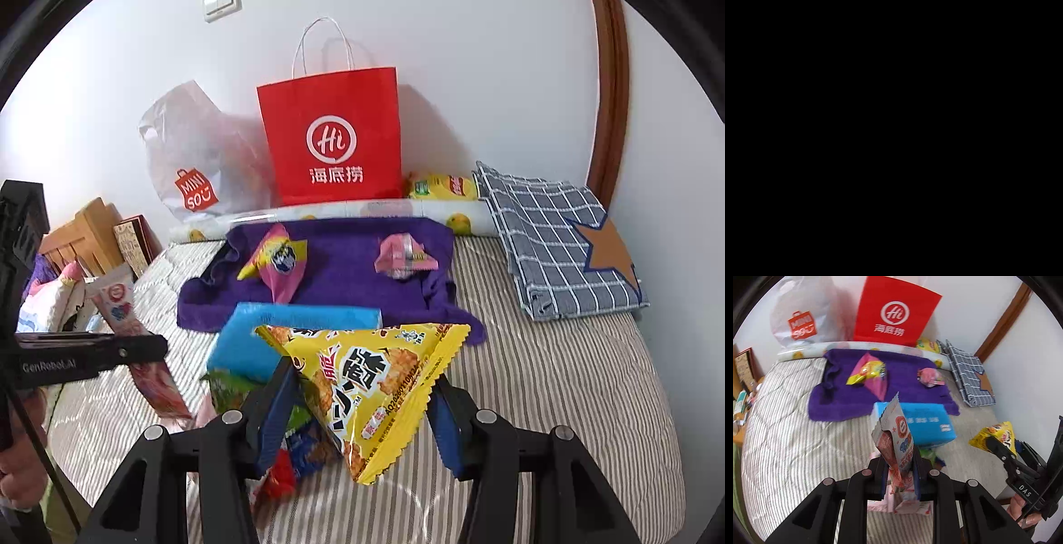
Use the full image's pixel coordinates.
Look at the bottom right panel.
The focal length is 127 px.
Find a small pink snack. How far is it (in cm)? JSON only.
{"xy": [929, 376], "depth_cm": 32.4}
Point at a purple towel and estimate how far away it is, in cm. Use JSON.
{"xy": [840, 399], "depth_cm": 25.7}
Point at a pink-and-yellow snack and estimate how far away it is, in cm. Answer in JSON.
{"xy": [869, 375], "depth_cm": 25.5}
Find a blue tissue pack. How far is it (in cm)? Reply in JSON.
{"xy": [929, 424], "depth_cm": 23.0}
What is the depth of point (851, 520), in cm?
4.0
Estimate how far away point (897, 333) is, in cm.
35.8
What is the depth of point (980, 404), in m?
0.42
